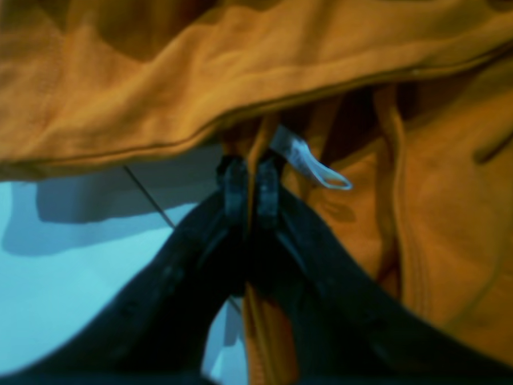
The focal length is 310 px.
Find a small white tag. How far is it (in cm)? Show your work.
Location: (307, 160)
Opposite edges: (274, 133), (340, 189)
Span in pixels = √((340 - 274)² + (189 - 133)²) = 87 px
True span ≈ 3.4 cm
Distance from the camera = focal length · true span / span in pixels = 310 · 3.4 / 87 = 12.1 cm
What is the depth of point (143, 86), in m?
0.108
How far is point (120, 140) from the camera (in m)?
0.107
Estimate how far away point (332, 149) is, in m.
0.126
